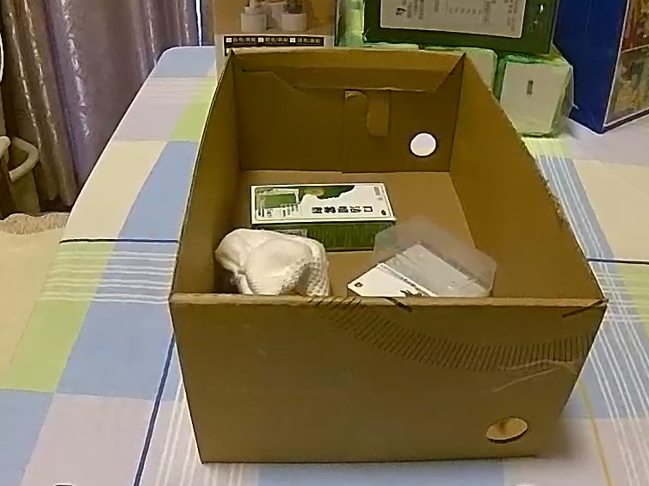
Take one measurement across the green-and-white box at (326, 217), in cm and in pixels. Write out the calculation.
True size ≈ 11.3 cm
Endpoints: (251, 219), (393, 216)
Apparent size = sqrt((393 - 251)^2 + (219 - 216)^2) = 142 px
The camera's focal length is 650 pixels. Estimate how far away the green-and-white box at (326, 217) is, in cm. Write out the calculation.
Depth = focal length * true size / apparent size = 650 * 11.3 / 142 = 51.7 cm
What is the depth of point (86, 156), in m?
1.815
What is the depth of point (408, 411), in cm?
34.4
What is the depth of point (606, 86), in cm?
64.5
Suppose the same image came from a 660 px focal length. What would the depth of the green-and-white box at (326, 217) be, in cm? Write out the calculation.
Depth = focal length * true size / apparent size = 660 * 11.3 / 142 = 52.5 cm
